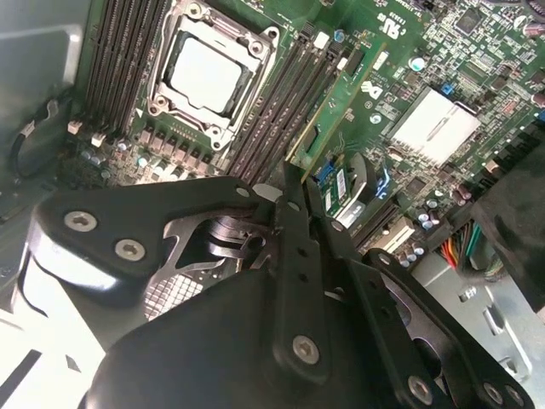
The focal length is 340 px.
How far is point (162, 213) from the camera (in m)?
0.089
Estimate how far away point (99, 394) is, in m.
0.051
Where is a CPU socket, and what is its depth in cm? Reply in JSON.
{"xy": [213, 67], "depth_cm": 23.5}
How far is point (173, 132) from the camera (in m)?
0.274
